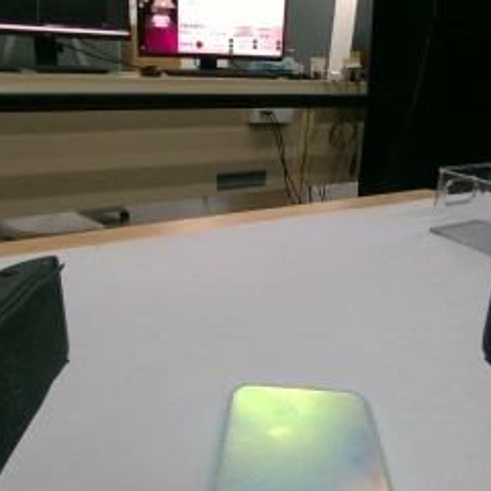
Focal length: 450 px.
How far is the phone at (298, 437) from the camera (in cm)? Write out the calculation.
True size: about 7.8 cm
Edge pixels: (224, 437), (379, 437)
Apparent size = 379 - 224 = 155 px
Distance = focal length * true size / apparent size = 450 * 7.8 / 155 = 22.6 cm
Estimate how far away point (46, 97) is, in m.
1.008
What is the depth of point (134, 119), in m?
1.418
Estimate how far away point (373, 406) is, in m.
0.244
